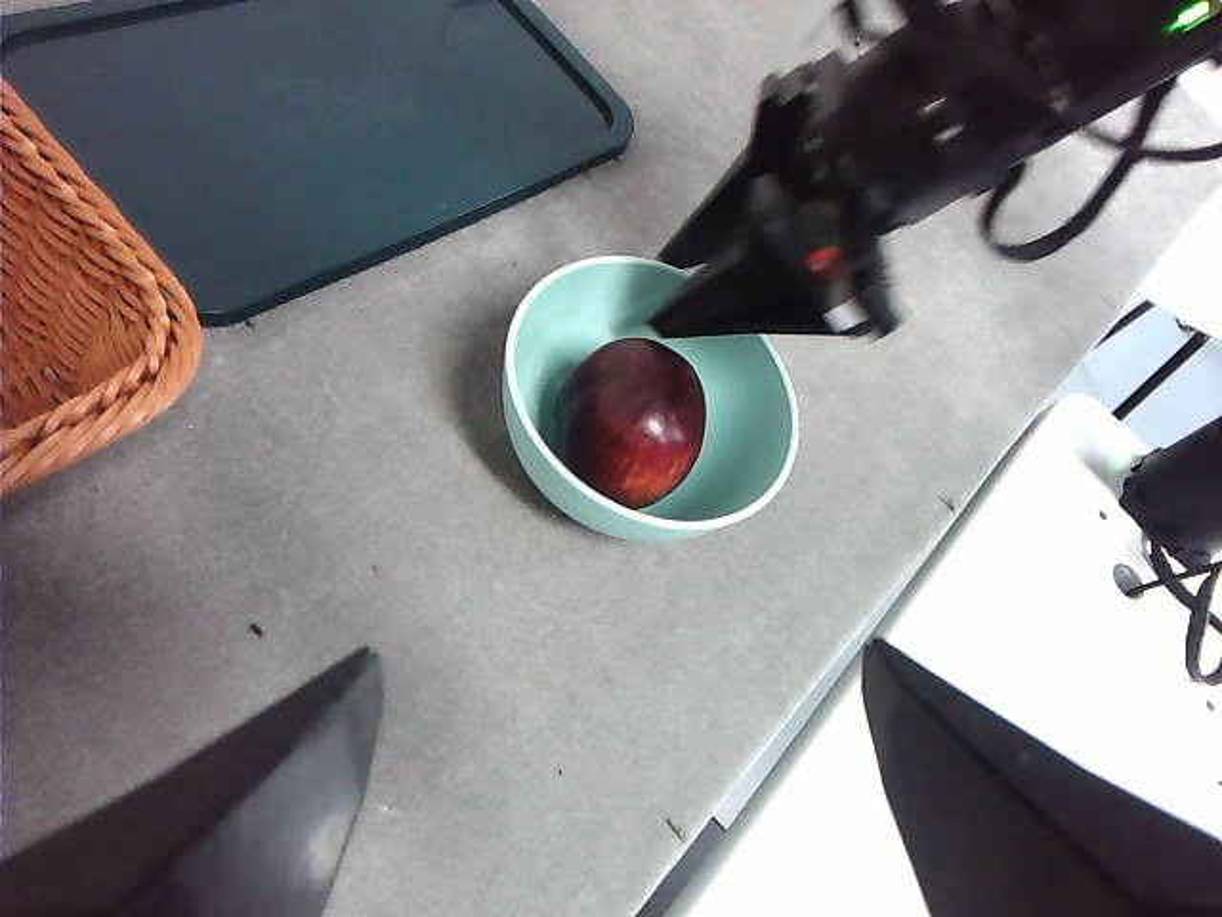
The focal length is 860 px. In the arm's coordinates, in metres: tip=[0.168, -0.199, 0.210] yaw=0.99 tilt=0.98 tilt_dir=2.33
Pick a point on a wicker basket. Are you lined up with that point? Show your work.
Wicker basket: pixel (100, 325)
Spot straight below the gripper: (431, 873)
Offset right in the picture ≈ -0.128 m
Offset up in the picture ≈ 0.143 m
Picture right, in the arm's axes = (cos(yaw), sin(yaw)) = (cos(0.99), sin(0.99)) = (0.549, 0.836)
Picture up, in the arm's axes = (-sin(yaw), cos(yaw)) = (-0.836, 0.549)
Move = offset right * picture right + offset up * picture up = -0.128 * (0.549, 0.836) + 0.143 * (-0.836, 0.549) = (-0.190, -0.029) m
Goal = tip + move = (0.168, -0.199) + (-0.190, -0.029) = (-0.022, -0.228) m
Length of the move = sqrt((-0.190)^2 + (-0.029)^2) = 0.192 m
Lined up (within 0.02 m)? 0.192 >= 0.02, so no
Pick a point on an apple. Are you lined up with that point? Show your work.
Apple: pixel (631, 415)
Spot straight below the gripper: (431, 873)
Offset right in the picture ≈ 0.047 m
Offset up in the picture ≈ 0.148 m
Picture right, in the arm's axes = (cos(yaw), sin(yaw)) = (cos(0.99), sin(0.99)) = (0.549, 0.836)
Picture up, in the arm's axes = (-sin(yaw), cos(yaw)) = (-0.836, 0.549)
Move = offset right * picture right + offset up * picture up = 0.047 * (0.549, 0.836) + 0.148 * (-0.836, 0.549) = (-0.098, 0.121) m
Goal = tip + move = (0.168, -0.199) + (-0.098, 0.121) = (0.070, -0.078) m
Length of the move = sqrt((-0.098)^2 + 0.121^2) = 0.156 m
Lined up (within 0.02 m)? 0.156 >= 0.02, so no
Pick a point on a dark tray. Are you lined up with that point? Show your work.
Dark tray: pixel (287, 144)
Spot straight below the gripper: (431, 873)
Offset right in the picture ≈ -0.100 m
Offset up in the picture ≈ 0.282 m
Picture right, in the arm's axes = (cos(yaw), sin(yaw)) = (cos(0.99), sin(0.99)) = (0.549, 0.836)
Picture up, in the arm's axes = (-sin(yaw), cos(yaw)) = (-0.836, 0.549)
Move = offset right * picture right + offset up * picture up = -0.100 * (0.549, 0.836) + 0.282 * (-0.836, 0.549) = (-0.291, 0.071) m
Goal = tip + move = (0.168, -0.199) + (-0.291, 0.071) = (-0.123, -0.128) m
Length of the move = sqrt((-0.291)^2 + 0.071^2) = 0.300 m
Lined up (within 0.02 m)? 0.300 >= 0.02, so no
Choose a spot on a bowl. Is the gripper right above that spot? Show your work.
Bowl: pixel (596, 300)
Spot straight below the gripper: (431, 873)
Offset right in the picture ≈ 0.036 m
Offset up in the picture ≈ 0.214 m
Picture right, in the arm's axes = (cos(yaw), sin(yaw)) = (cos(0.99), sin(0.99)) = (0.549, 0.836)
Picture up, in the arm's axes = (-sin(yaw), cos(yaw)) = (-0.836, 0.549)
Move = offset right * picture right + offset up * picture up = 0.036 * (0.549, 0.836) + 0.214 * (-0.836, 0.549) = (-0.159, 0.148) m
Goal = tip + move = (0.168, -0.199) + (-0.159, 0.148) = (0.009, -0.051) m
Length of the move = sqrt((-0.159)^2 + 0.148^2) = 0.217 m
Lined up (within 0.02 m)? 0.217 >= 0.02, so no
